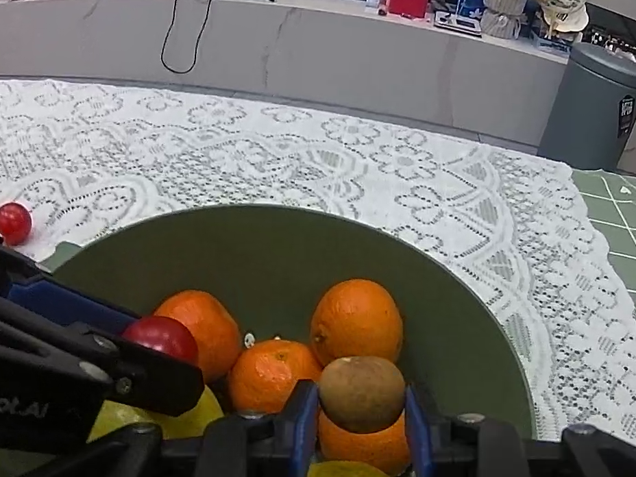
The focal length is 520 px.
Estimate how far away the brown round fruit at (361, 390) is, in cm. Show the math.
Physical size: about 2.3 cm
Edge pixels: (361, 356), (361, 433)
Apparent size = 433 - 356 = 77 px
Depth = focal length * physical size / apparent size = 520 * 2.3 / 77 = 15.5 cm
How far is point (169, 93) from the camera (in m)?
0.53
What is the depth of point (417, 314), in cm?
23.4
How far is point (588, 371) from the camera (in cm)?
30.1
